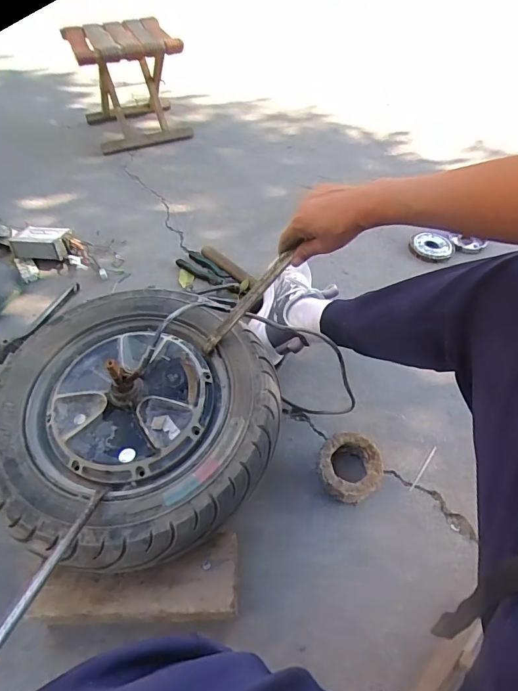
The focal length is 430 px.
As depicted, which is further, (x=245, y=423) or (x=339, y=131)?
(x=339, y=131)

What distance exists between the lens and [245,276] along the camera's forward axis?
0.924 metres

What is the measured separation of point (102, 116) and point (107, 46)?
299 mm

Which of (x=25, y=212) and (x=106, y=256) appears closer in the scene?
(x=106, y=256)

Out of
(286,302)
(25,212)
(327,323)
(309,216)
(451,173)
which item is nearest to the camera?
(451,173)

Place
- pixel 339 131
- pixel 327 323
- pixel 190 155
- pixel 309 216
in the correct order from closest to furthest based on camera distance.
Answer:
pixel 309 216 → pixel 327 323 → pixel 190 155 → pixel 339 131

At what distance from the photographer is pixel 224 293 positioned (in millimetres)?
909

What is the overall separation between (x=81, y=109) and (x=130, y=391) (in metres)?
1.230

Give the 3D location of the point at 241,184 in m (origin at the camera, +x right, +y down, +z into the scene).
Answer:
(-0.050, -0.455, 1.197)

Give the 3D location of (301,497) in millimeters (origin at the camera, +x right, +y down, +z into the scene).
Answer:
(66, 237, 667)

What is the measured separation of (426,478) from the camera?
68.3cm

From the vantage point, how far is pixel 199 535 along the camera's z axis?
0.496m

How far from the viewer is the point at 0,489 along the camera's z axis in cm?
50.5

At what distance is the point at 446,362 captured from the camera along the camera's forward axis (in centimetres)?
55.9

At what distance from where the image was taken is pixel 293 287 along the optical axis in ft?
2.586

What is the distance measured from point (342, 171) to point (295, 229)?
884 mm

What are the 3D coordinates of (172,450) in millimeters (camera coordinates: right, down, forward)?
(-106, 130, 531)

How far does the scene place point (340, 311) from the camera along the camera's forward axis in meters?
0.682

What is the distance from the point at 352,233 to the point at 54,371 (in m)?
0.443

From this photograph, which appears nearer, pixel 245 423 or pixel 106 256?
pixel 245 423

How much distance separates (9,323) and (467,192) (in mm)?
842

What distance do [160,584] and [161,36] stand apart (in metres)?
1.260

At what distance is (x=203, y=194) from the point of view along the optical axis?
114.9cm
